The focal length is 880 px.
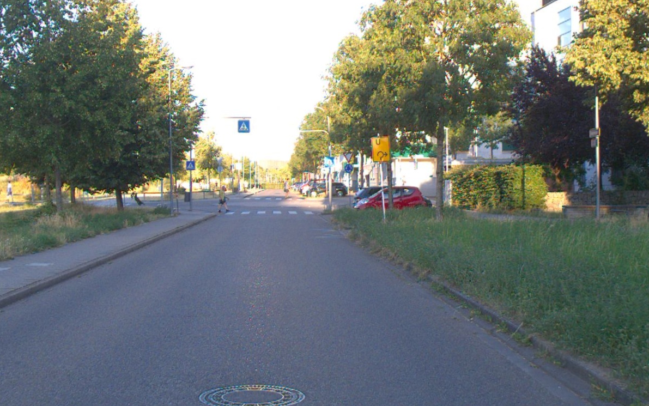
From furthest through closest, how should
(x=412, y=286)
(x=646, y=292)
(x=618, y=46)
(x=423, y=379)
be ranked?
(x=618, y=46) > (x=412, y=286) > (x=646, y=292) > (x=423, y=379)

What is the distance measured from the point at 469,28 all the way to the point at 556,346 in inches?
684

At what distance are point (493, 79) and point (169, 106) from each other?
23061 millimetres

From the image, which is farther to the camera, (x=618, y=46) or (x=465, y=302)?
(x=618, y=46)

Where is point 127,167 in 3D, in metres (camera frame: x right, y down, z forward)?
(-9.94, -1.70, 44.19)

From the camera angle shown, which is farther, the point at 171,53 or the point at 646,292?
the point at 171,53

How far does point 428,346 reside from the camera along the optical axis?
863 cm

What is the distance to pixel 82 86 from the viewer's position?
85.9 feet

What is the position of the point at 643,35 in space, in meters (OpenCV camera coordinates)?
(10.63, -5.33, 29.46)

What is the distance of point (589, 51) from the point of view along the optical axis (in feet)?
89.5

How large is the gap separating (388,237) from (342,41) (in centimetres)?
2068

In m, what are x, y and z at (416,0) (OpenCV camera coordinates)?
(2.60, -5.49, 24.95)

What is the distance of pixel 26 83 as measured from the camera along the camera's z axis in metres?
26.0

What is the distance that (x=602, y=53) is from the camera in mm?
26496

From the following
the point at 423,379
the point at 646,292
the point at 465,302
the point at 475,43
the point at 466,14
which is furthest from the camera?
the point at 466,14

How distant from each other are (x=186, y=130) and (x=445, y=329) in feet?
121

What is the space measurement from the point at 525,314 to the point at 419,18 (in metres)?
16.6

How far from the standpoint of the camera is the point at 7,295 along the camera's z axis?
12199 mm

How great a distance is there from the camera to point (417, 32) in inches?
975

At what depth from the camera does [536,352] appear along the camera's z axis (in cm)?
816

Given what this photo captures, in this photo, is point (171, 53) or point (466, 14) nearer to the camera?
point (466, 14)

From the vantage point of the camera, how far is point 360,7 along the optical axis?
26871 millimetres

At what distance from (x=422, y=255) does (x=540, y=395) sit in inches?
326
